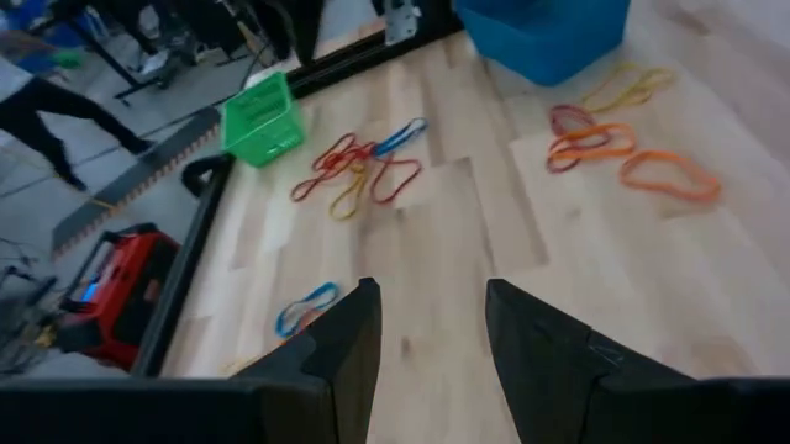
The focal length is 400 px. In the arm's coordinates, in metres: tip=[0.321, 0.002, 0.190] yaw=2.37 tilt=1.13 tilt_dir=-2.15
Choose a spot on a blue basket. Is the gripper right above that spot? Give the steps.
Blue basket: pixel (544, 36)
Spot straight below the gripper: below the picture
Gap right in the picture ≈ 0.097 m
Gap up in the picture ≈ 0.349 m
Picture right, in the arm's axes = (cos(yaw), sin(yaw)) = (cos(2.37), sin(2.37)) = (-0.717, 0.697)
Picture up, in the arm's axes = (-sin(yaw), cos(yaw)) = (-0.697, -0.717)
Move = gap right * picture right + gap up * picture up = 0.097 * (-0.717, 0.697) + 0.349 * (-0.697, -0.717) = (-0.313, -0.183) m
New position = tip + move = (0.321, 0.002) + (-0.313, -0.183) = (0.008, -0.181) m
Length of the move = sqrt((-0.313)^2 + (-0.183)^2) = 0.363 m
Lined up (within 0.02 m)? 0.363 >= 0.02, so no
